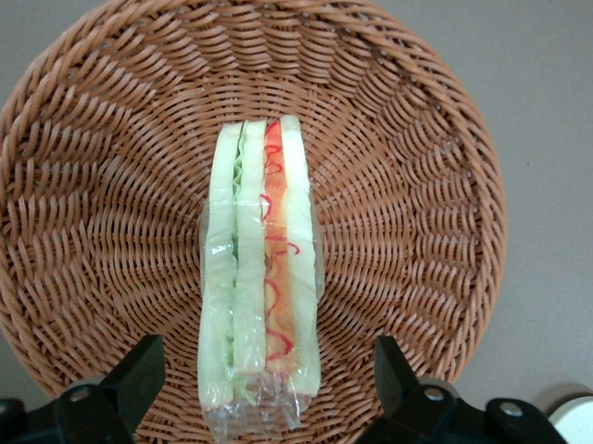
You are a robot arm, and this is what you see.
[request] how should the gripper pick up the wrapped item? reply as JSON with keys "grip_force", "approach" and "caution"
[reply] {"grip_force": "light", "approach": "from above, jaws on the two long sides near the middle", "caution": "soft and easily squashed, and the clear wrap may slip"}
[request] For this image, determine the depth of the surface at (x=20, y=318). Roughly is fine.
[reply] 201 mm
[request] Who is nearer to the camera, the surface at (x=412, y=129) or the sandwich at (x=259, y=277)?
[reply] The sandwich at (x=259, y=277)
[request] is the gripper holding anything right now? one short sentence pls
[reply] No, the jaws are open with nothing between them.
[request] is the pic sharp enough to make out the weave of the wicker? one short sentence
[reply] Yes, it's a little soft but the individual woven strands are easy to make out.
